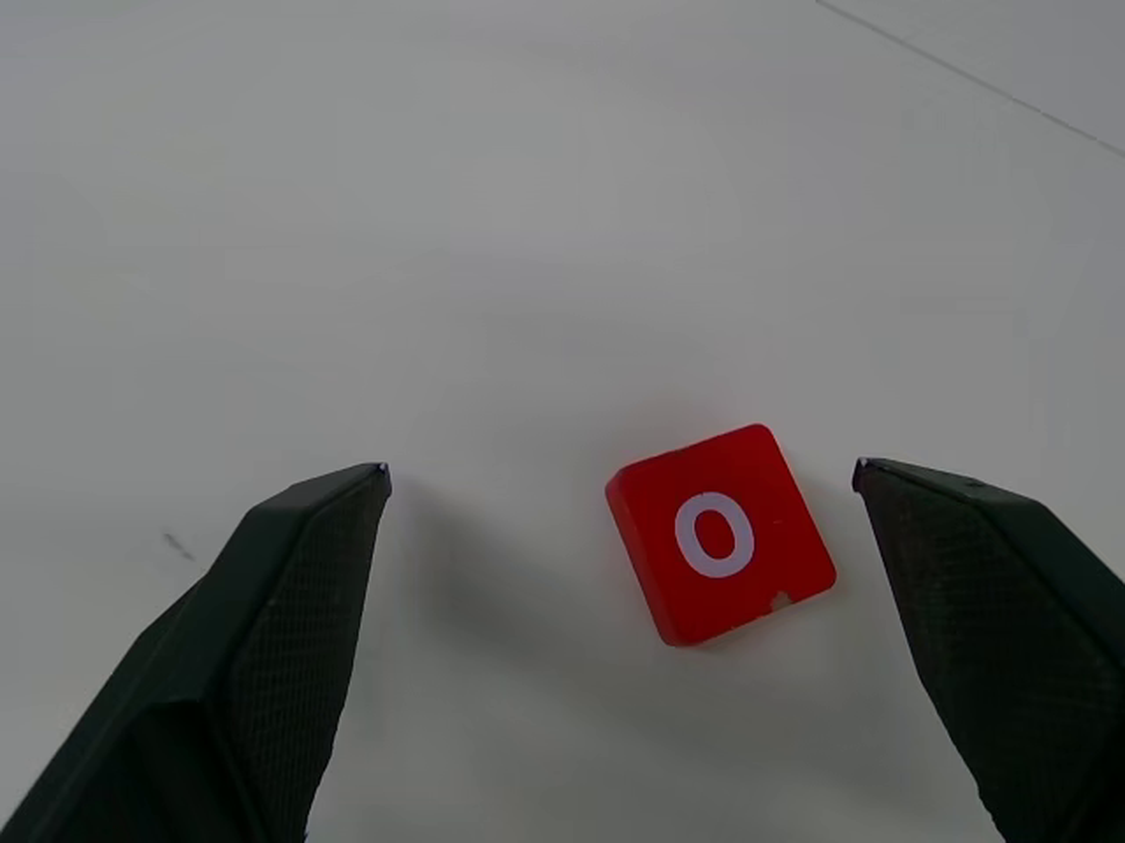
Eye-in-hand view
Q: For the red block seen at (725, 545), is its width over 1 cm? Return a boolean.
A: true
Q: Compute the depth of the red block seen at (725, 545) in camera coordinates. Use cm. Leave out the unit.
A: 11.7
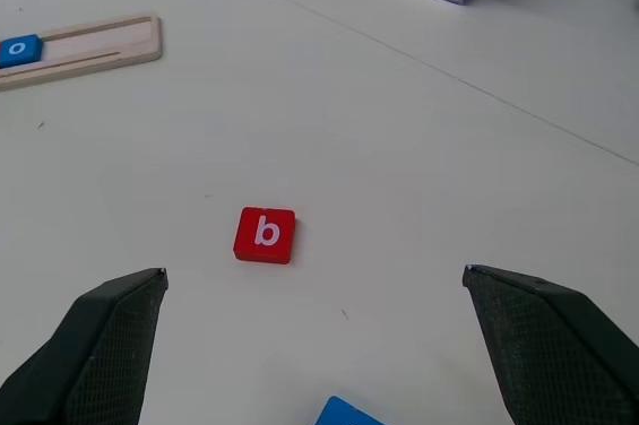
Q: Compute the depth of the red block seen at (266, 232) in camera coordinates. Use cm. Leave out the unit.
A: 25.6
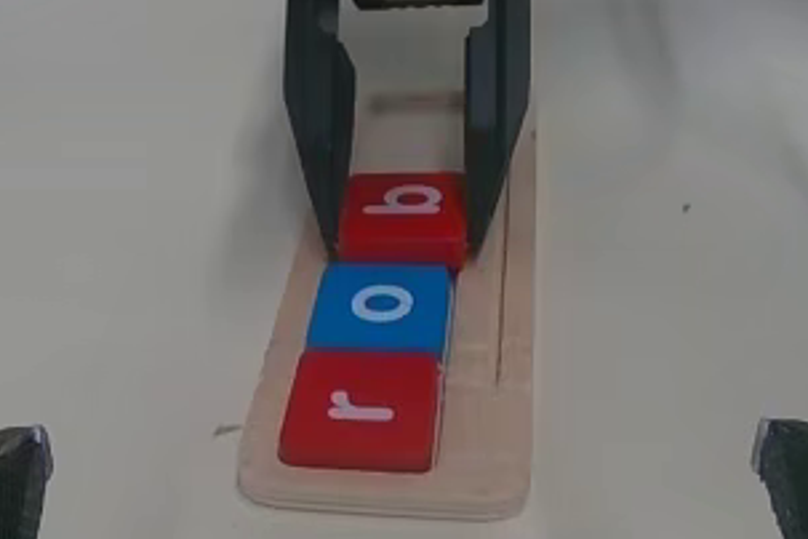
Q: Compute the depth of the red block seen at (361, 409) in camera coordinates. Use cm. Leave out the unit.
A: 21.8
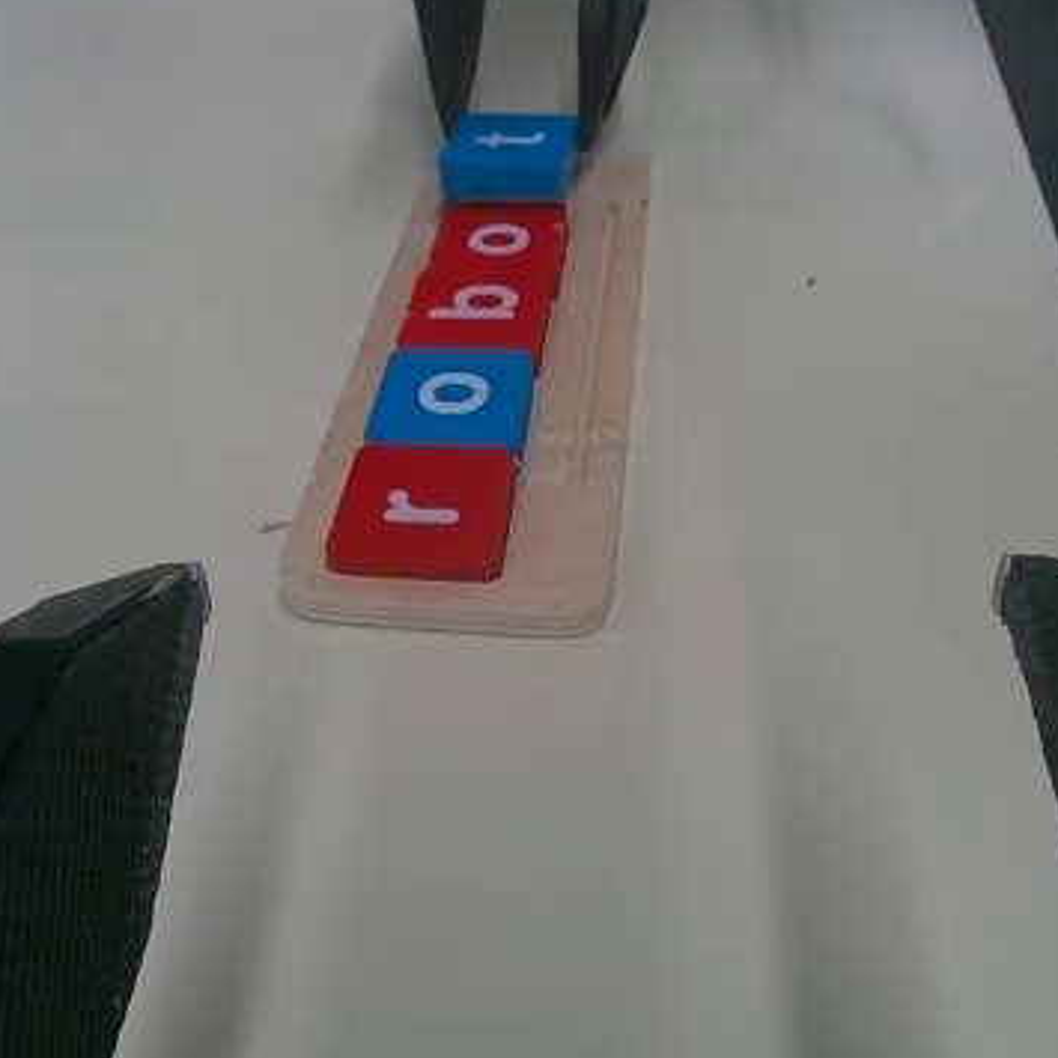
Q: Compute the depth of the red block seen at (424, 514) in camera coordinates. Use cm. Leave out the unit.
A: 21.3
